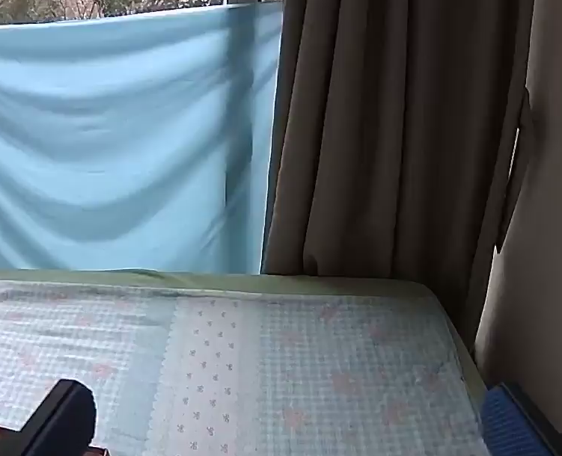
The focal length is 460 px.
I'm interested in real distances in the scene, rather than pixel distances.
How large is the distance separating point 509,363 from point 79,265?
122.4 cm

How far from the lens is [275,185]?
1043mm

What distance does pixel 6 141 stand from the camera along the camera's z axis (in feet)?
3.753

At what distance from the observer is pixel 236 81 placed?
111.7 centimetres

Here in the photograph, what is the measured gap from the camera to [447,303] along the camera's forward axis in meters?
1.105

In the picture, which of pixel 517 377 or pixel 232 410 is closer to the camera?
pixel 232 410

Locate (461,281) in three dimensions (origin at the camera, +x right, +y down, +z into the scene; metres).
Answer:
(0.443, 0.128, 1.063)

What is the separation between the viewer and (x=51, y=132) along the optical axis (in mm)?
1145

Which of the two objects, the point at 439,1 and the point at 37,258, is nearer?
the point at 439,1

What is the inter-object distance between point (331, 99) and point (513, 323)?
0.648m

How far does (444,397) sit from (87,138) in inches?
42.09

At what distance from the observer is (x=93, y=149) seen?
1.172 meters

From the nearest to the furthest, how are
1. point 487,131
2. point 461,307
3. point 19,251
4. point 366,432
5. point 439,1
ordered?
point 366,432
point 439,1
point 487,131
point 461,307
point 19,251

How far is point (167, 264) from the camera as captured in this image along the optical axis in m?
1.321

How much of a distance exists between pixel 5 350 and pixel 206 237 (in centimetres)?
65.3

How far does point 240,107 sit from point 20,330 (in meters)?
0.751

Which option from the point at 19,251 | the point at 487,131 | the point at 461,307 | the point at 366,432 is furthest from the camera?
the point at 19,251

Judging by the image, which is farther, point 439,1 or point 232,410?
point 439,1

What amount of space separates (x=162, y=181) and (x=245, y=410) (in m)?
0.714

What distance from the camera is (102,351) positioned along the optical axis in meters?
0.818

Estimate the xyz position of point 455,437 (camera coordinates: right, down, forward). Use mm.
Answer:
(284, 337, 650)

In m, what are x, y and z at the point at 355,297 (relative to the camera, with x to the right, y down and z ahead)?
(0.166, 0.155, 1.002)

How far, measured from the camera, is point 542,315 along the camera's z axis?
0.825 m
